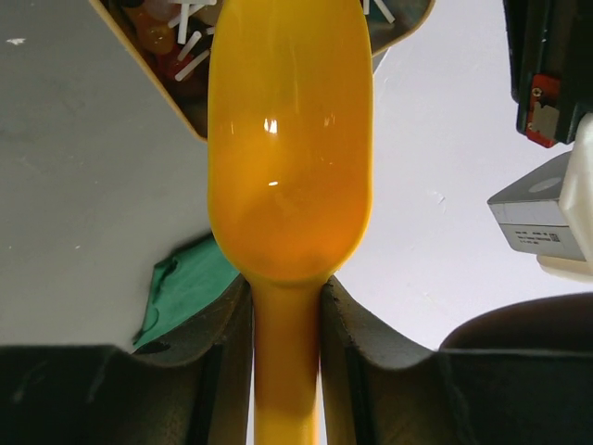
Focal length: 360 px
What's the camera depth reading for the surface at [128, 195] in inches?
11.1 inches.
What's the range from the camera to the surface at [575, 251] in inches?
4.3 inches.
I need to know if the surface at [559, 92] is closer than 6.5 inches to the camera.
Yes.
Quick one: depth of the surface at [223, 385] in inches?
2.5 inches.
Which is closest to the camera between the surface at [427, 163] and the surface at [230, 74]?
The surface at [230, 74].
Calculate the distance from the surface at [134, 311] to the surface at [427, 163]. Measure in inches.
16.7 inches.
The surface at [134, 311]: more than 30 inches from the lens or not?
No.
